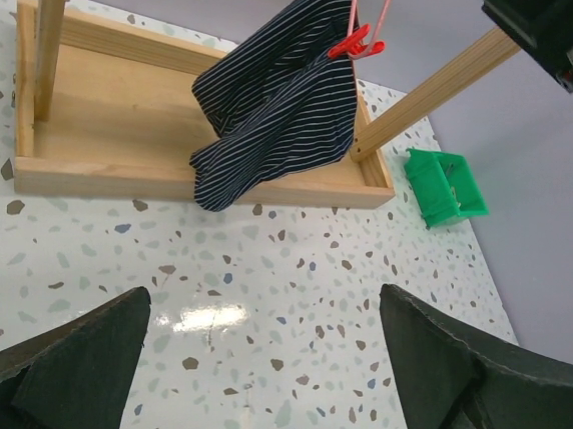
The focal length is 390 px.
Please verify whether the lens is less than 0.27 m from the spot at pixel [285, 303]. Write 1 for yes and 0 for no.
0
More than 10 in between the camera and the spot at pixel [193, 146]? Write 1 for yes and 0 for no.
1
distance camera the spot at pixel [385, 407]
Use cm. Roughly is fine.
56 cm
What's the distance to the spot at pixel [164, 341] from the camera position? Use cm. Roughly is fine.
44 cm
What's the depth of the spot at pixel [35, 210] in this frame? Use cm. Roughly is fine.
42 cm
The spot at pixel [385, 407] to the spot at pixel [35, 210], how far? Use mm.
527 mm
